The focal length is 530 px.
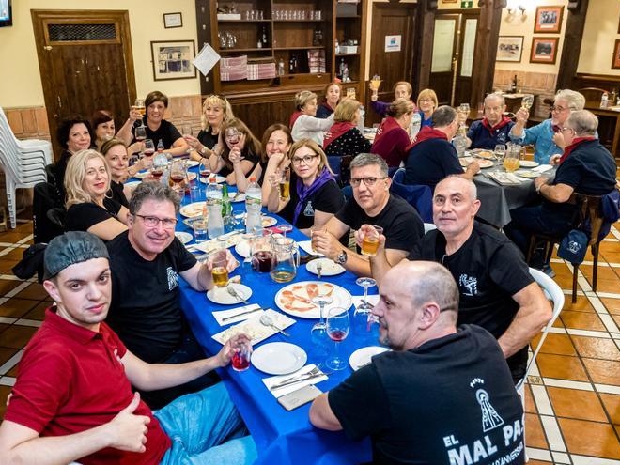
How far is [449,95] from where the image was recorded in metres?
10.9

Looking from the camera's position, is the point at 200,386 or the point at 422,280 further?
the point at 200,386

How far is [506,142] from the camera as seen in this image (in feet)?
18.5

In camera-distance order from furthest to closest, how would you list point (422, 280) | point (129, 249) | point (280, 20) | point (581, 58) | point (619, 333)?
1. point (581, 58)
2. point (280, 20)
3. point (619, 333)
4. point (129, 249)
5. point (422, 280)

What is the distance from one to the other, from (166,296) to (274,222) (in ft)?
3.83

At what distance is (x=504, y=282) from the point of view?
221 cm

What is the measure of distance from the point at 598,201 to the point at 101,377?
12.1 feet

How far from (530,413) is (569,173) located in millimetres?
1940

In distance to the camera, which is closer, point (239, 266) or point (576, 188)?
point (239, 266)

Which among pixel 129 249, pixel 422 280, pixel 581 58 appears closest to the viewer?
pixel 422 280

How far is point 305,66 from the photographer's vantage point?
838cm

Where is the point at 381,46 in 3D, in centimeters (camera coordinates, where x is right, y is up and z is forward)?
(123, 319, 910)

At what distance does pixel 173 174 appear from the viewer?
3926 mm

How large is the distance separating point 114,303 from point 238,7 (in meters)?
6.23

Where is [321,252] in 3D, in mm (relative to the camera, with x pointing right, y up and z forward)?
(57, -99, 2658)

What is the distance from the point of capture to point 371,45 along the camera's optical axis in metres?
8.94

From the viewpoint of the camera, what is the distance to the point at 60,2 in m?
6.04

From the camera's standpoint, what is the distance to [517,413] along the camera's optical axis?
154cm

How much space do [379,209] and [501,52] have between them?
28.6ft

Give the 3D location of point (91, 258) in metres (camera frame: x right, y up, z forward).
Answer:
(-0.71, -0.09, 1.68)

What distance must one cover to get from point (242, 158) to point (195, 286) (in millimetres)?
2222

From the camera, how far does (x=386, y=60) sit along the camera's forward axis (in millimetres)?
9259

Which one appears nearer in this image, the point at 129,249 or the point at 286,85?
the point at 129,249
